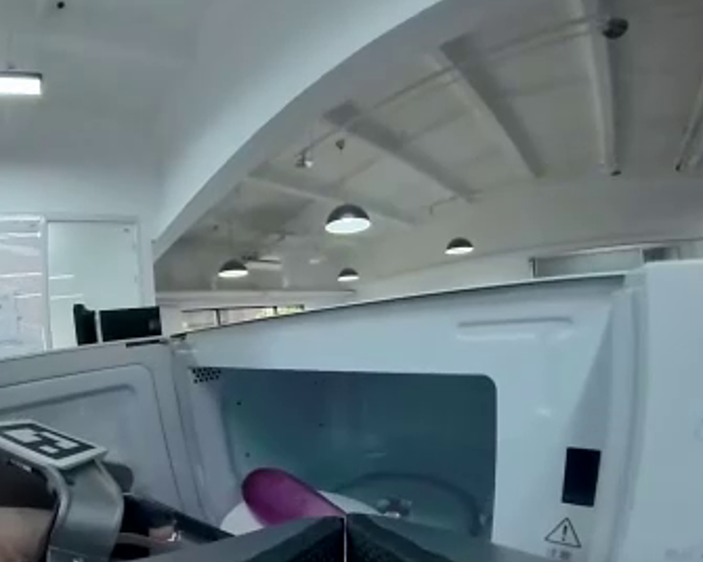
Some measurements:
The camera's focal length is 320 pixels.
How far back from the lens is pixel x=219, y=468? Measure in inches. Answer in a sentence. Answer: Measured from the camera, pixel x=219, y=468 is 11.2 inches away.
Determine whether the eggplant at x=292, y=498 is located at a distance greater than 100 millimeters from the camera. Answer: yes
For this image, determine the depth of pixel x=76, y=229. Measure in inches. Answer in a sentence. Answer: The range from the camera to pixel x=76, y=229 is 104.1 inches.
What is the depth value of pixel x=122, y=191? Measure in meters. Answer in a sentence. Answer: Along the camera's viewing axis, pixel x=122, y=191 is 2.988 meters out.
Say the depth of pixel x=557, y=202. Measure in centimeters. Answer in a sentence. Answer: From the viewpoint of this photo, pixel x=557, y=202 is 566.6 centimeters away.
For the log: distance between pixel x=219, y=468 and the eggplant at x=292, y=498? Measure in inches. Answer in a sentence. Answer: In the real scene, pixel x=219, y=468 and the eggplant at x=292, y=498 are separated by 5.2 inches, point to point.
